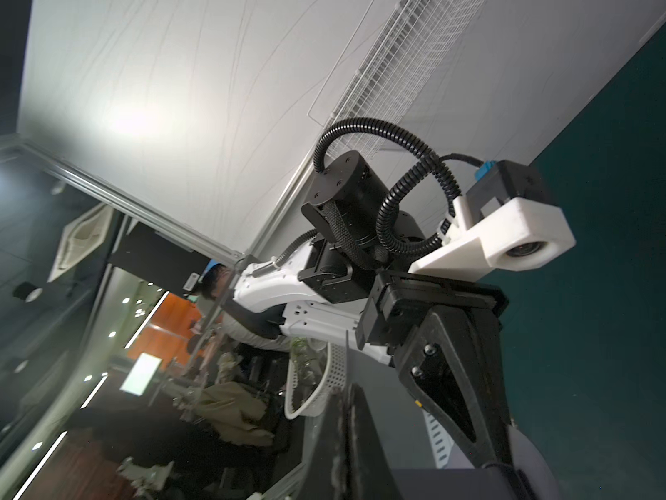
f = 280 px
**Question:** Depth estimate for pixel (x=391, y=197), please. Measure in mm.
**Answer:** 194 mm.

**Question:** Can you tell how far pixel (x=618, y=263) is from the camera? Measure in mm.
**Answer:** 374 mm.

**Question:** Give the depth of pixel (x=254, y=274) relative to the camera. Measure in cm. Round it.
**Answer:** 41 cm.

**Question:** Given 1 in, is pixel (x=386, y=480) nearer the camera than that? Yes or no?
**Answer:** No.

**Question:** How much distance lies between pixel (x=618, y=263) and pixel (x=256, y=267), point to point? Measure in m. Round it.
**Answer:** 0.51 m.

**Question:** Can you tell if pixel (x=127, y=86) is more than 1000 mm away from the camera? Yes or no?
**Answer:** No.

